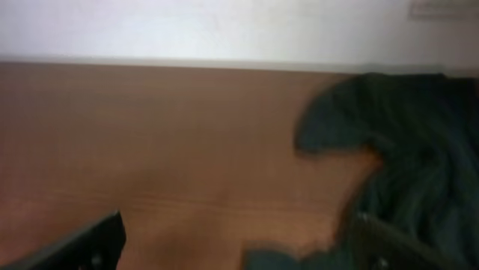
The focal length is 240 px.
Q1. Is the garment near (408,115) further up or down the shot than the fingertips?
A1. Up

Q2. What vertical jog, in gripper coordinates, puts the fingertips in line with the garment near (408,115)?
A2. 70 mm down

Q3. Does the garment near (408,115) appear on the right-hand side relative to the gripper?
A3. Yes

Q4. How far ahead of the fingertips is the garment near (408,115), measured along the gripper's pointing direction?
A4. 318 mm

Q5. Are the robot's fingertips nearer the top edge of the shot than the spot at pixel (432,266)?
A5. Yes

